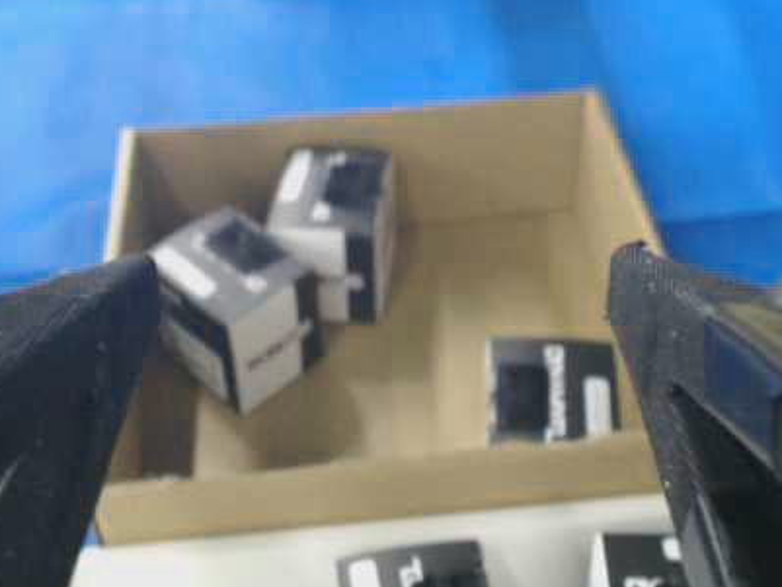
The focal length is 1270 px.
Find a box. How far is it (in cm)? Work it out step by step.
Location: (240, 328)
Edges: (168, 238), (301, 372)
Size in pixels = sqrt((301 - 168)^2 + (372 - 238)^2) = 189 px
Physical size ≈ 7.9 cm
Distance from the camera = focal length * physical size / size in pixels = 1270 * 7.9 / 189 = 53.1 cm
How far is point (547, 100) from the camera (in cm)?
57.7
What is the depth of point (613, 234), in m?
0.551
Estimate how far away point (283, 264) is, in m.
0.516
